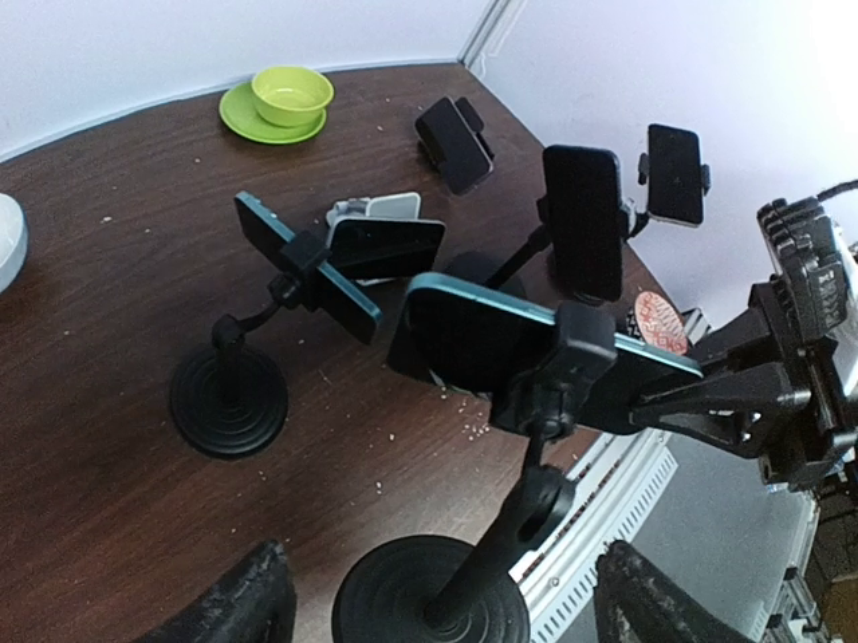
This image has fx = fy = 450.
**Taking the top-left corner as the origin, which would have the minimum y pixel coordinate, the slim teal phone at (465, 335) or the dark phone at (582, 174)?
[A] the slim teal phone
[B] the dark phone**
B

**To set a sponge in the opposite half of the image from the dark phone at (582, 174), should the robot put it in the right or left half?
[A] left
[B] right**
A

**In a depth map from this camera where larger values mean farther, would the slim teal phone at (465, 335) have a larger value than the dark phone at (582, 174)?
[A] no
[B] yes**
A

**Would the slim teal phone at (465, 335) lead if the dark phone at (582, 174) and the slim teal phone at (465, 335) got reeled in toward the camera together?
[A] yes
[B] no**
A

